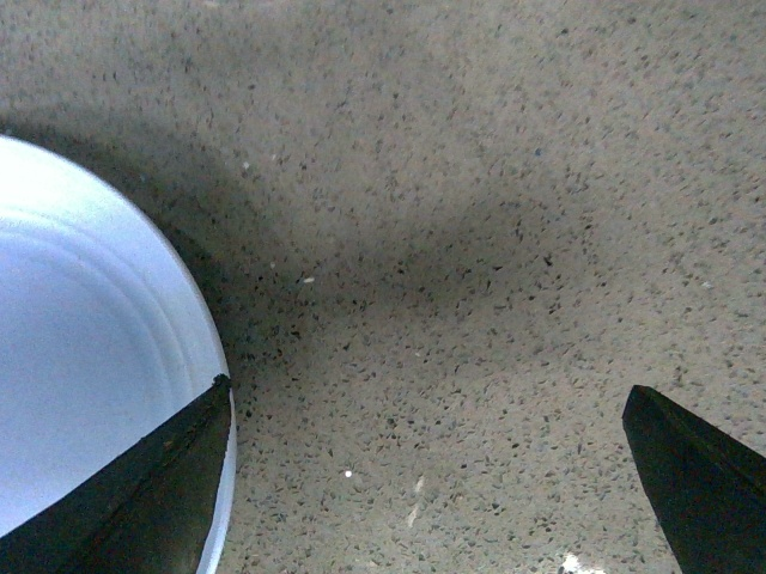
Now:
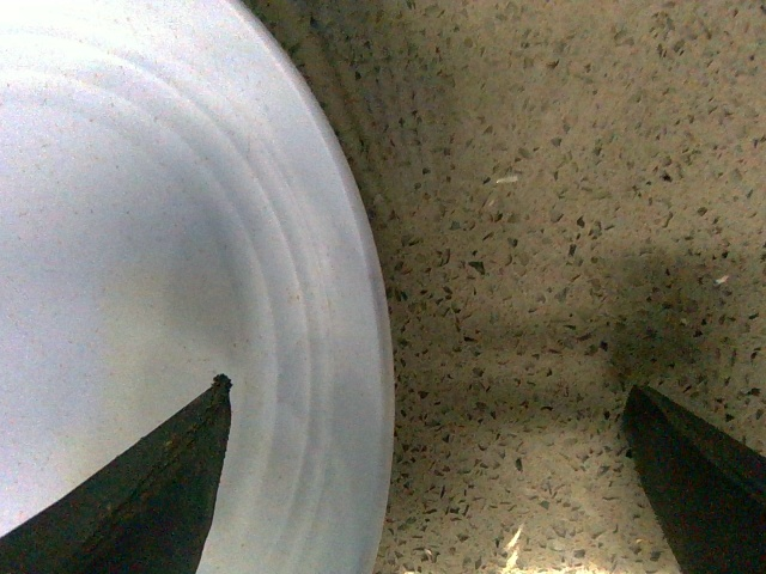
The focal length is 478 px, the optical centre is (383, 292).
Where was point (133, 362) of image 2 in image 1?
[73, 419]
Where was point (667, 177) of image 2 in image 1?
[402, 272]
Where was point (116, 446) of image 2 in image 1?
[63, 478]
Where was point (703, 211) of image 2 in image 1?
[423, 290]
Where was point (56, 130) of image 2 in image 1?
[7, 269]
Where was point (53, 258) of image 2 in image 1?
[10, 356]
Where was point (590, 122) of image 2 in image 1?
[357, 242]
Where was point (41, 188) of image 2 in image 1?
out of view
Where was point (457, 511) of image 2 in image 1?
[295, 486]
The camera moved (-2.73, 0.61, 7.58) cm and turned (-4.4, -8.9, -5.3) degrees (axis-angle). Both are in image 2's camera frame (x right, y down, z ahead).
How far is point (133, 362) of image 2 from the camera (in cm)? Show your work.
Same point in image 1: (73, 419)
Lens distortion: small
With the camera's turn undone = (73, 419) rotated by (4.4, 8.9, 5.3) degrees = (165, 349)
Shift in x = 165 - 133 = 32 px
Pixels from centre = 165 - 383 = -218 px
Depth = (focal length * move right - pixels from centre * move ahead) / shift = (478 * (-2.73) - (-218) * 7.58) / 32 = (-1304.94 - (-1652.44)) / 32 = 347.5 / 32 = 10.9 cm
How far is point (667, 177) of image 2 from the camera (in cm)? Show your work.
Same point in image 1: (402, 272)
Lens distortion: small
With the camera's turn undone = (402, 272) rotated by (4.4, 8.9, 5.3) degrees = (481, 240)
Shift in x = 481 - 667 = -186 px
Pixels from centre = 481 - 383 = 98 px
Depth = (focal length * move right - pixels from centre * move ahead) / shift = (478 * (-2.73) - 98 * 7.58) / (-186) = (-1304.94 - 742.84) / (-186) = -2047.78 / (-186) = 11.0 cm
